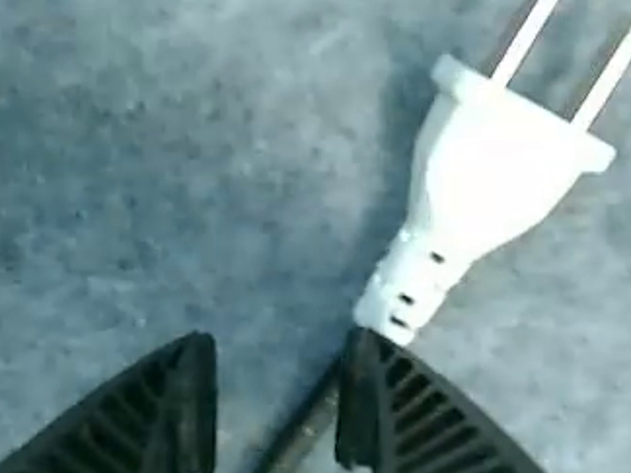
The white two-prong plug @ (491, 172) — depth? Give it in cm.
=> The white two-prong plug @ (491, 172) sits about 11.5 cm away.
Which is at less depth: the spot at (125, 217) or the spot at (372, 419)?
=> Pretty sure it's the spot at (372, 419).
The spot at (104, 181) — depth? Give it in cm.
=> Somewhere near 13.1 cm.
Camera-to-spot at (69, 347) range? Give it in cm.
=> Close to 13.6 cm.
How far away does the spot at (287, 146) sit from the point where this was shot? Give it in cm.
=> 12.8 cm, roughly.
